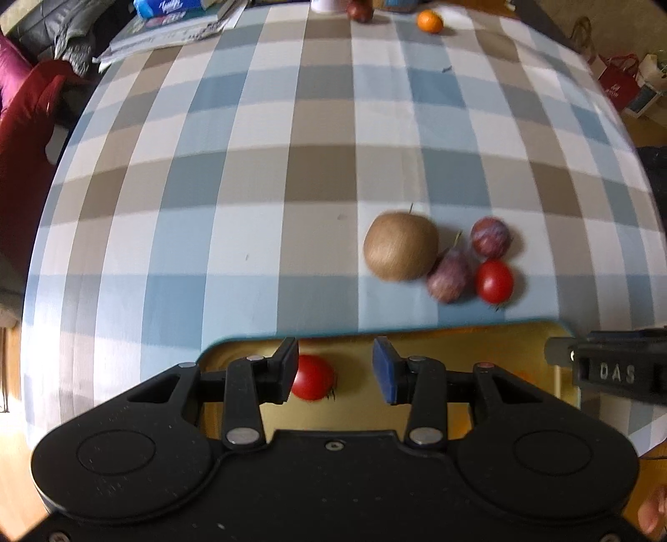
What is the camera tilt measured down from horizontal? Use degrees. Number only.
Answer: 76
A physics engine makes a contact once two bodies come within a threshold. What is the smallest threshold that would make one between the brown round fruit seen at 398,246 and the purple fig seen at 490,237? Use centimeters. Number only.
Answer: 4.1
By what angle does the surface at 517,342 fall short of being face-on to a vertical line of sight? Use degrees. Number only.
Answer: 8
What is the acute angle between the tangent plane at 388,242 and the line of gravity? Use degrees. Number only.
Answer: 56
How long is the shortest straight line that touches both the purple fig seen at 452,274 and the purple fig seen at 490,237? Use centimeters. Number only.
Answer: 1.8
